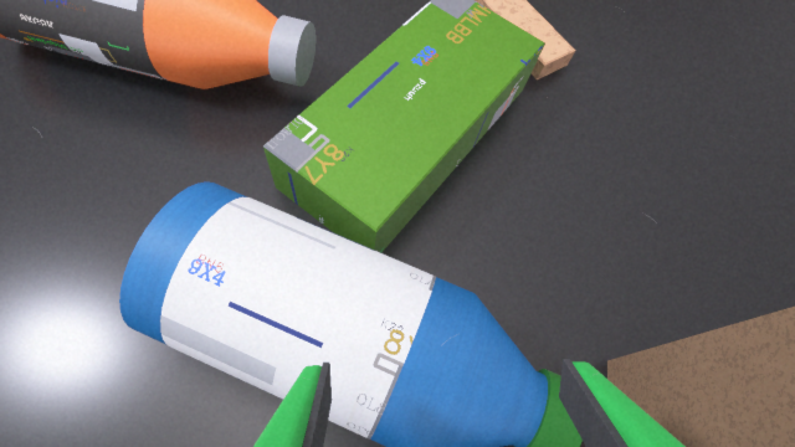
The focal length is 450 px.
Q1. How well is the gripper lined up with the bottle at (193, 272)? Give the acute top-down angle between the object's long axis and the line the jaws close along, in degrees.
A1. 23 degrees

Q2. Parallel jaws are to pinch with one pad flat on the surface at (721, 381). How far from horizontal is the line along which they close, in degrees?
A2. 0 degrees

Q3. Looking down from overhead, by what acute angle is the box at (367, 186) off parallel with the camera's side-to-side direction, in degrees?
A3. 52 degrees

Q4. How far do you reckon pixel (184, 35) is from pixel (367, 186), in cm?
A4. 11 cm

